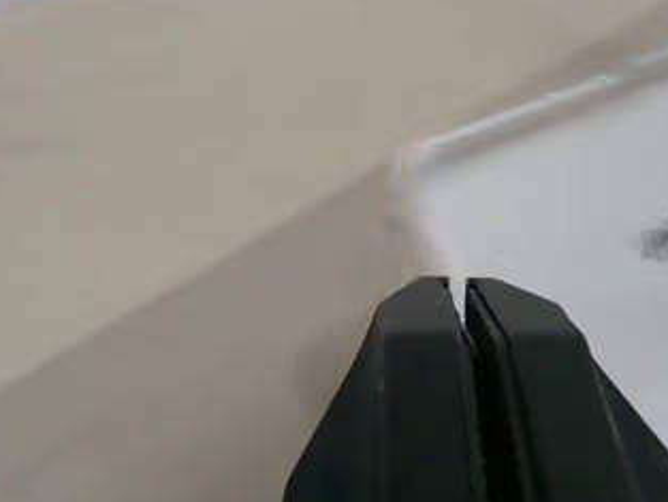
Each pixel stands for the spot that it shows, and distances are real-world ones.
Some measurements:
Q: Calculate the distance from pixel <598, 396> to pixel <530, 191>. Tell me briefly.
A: It comes to 0.104 m.
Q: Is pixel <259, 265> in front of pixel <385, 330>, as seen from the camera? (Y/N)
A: N
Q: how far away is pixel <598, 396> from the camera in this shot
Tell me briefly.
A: Roughly 0.069 m.
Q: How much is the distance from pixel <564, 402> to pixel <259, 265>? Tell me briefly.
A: About 0.238 m, straight-line.
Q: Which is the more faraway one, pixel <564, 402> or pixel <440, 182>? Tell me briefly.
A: Farther: pixel <440, 182>
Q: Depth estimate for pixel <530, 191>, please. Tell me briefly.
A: I'd say 0.169 m.
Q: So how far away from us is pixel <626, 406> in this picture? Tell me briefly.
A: Pixel <626, 406> sits about 0.069 m away.
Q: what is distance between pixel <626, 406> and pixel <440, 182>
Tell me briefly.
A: It's about 0.096 m.
